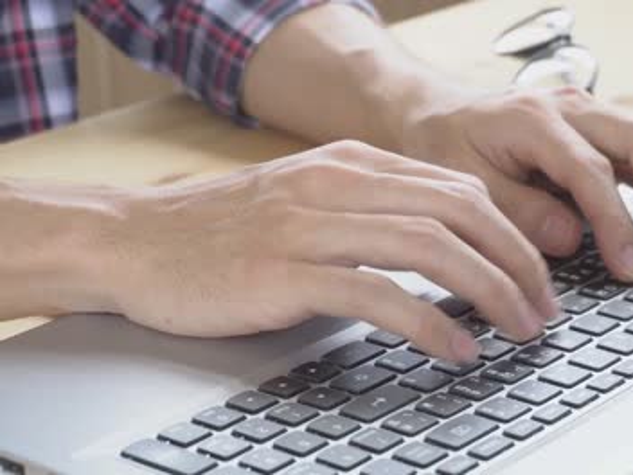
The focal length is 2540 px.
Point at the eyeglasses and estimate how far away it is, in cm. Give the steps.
Position in the image: (549, 51)
Opposite edges: (506, 29), (596, 80)
Apparent size = sqrt((596 - 506)^2 + (80 - 29)^2) = 103 px
Real size ≈ 10.5 cm
Distance from the camera = focal length * real size / apparent size = 2540 * 10.5 / 103 = 258.9 cm
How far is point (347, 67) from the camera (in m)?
2.43
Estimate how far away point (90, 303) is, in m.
1.87
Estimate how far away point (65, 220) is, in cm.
193.2
